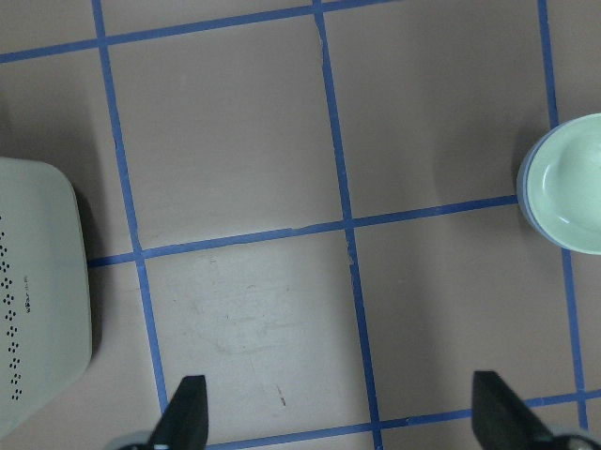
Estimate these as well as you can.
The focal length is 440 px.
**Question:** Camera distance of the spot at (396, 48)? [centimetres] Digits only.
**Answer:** 47.9

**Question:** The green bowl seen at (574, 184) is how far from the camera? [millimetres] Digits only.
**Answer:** 473

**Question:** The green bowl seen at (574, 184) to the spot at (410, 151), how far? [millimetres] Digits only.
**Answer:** 179

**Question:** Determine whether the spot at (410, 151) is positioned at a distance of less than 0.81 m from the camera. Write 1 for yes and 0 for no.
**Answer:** 1

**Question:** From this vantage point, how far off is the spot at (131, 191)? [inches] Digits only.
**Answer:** 19.3

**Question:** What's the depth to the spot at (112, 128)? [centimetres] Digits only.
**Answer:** 48.6

